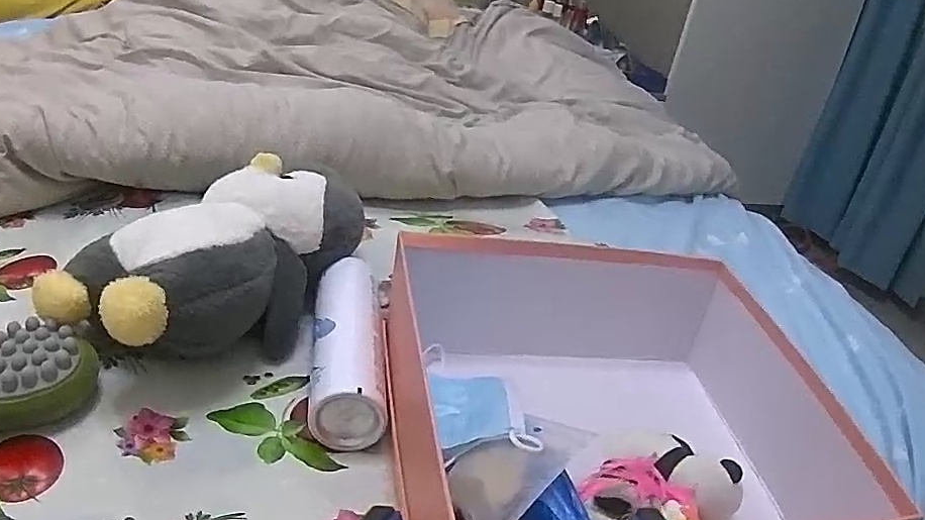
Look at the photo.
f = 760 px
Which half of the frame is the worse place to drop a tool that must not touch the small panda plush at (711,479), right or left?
right
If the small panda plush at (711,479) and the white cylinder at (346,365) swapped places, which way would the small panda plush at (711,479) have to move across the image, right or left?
left
